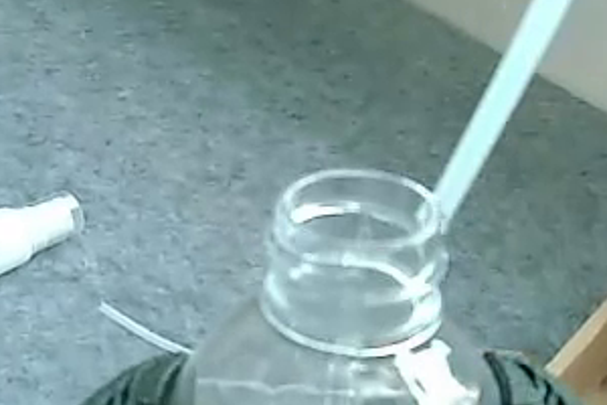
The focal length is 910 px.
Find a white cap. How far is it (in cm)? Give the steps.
Position in the image: (1, 237)
Opposite edges: (11, 208), (32, 254)
Apparent span = √((32 - 11)² + (254 - 208)²) = 51 px
Real span ≈ 1.8 cm
Distance from the camera = focal length · real span / apparent span = 910 · 1.8 / 51 = 32.1 cm
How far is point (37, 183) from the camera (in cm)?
37.8
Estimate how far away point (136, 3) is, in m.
0.520
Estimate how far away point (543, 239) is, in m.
0.406
